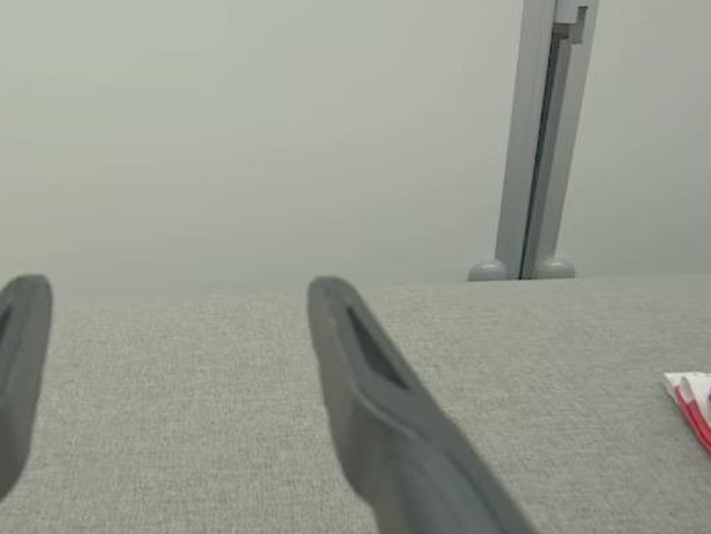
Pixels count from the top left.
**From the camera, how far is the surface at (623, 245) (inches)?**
32.3 inches.

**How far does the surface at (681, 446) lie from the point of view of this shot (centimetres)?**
About 32.3 centimetres.

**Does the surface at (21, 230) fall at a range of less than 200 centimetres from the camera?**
Yes.

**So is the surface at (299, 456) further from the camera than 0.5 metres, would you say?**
No.

